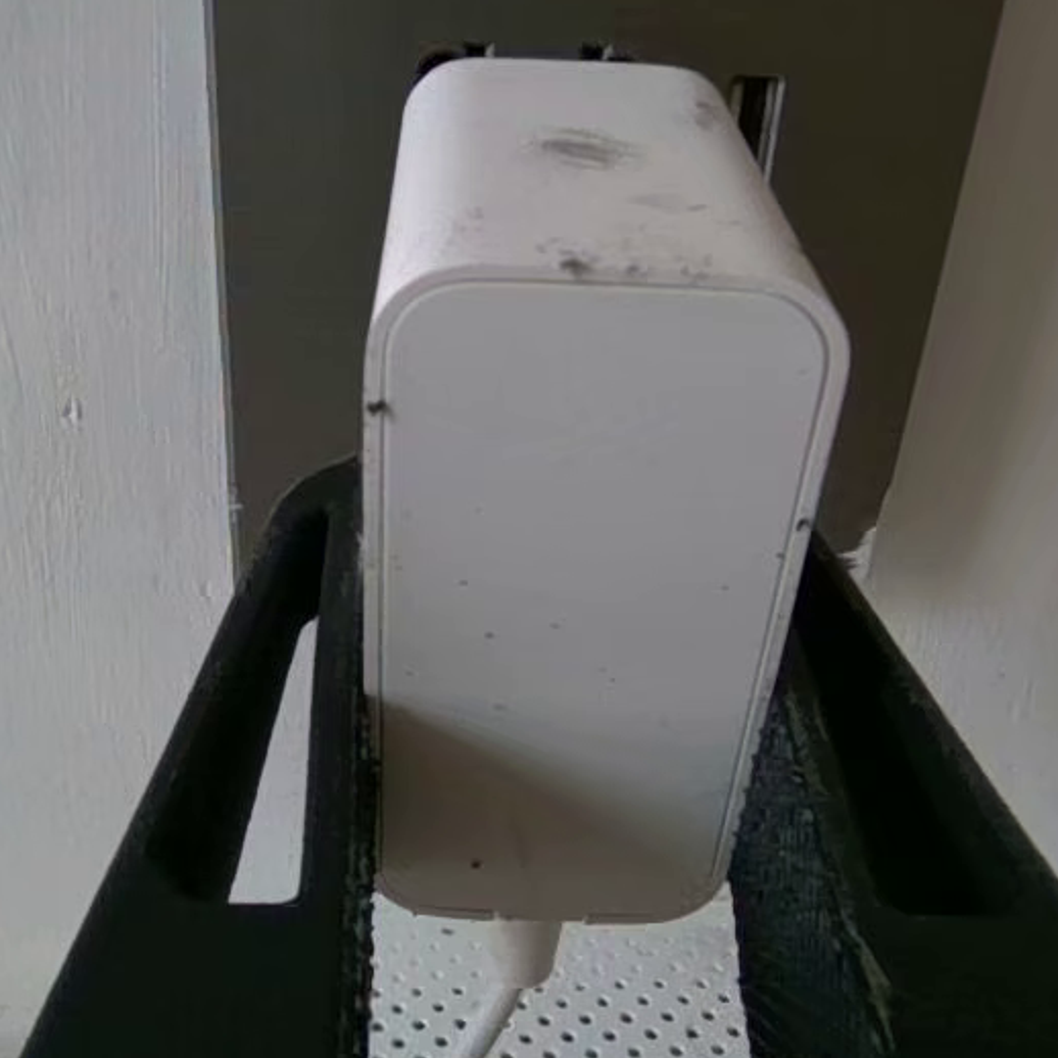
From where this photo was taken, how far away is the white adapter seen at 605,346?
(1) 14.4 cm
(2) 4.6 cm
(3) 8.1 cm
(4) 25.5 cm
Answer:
3
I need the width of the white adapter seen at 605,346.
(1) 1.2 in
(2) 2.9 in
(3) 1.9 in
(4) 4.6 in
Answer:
1
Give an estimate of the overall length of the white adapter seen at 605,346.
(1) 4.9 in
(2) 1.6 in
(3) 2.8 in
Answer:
3
